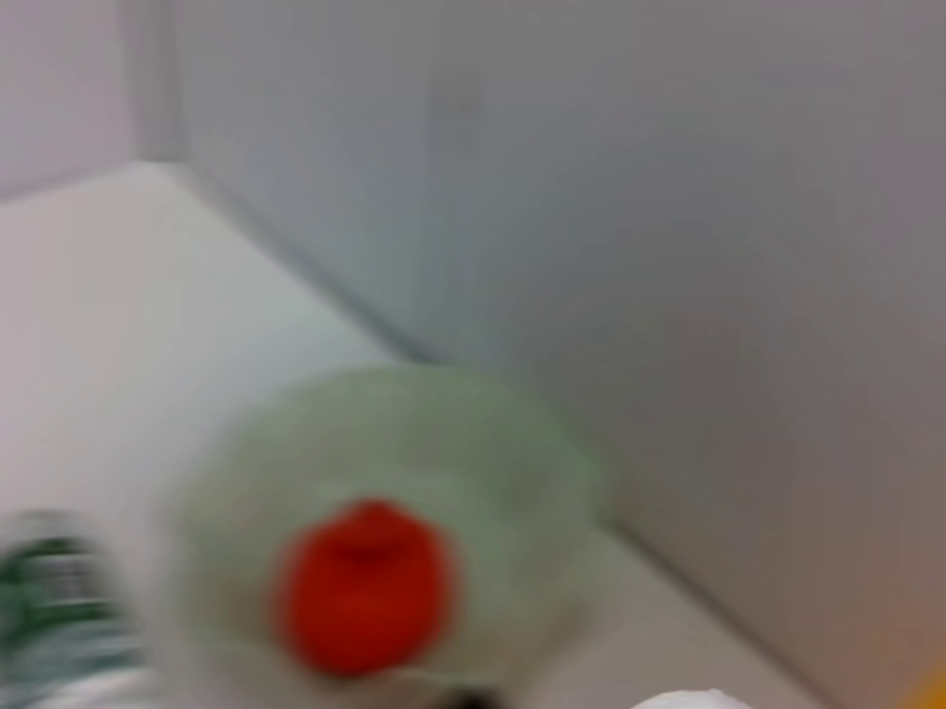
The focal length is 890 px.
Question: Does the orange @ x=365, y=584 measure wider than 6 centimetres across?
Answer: Yes

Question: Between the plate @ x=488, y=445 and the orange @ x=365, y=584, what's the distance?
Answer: 11.2 centimetres

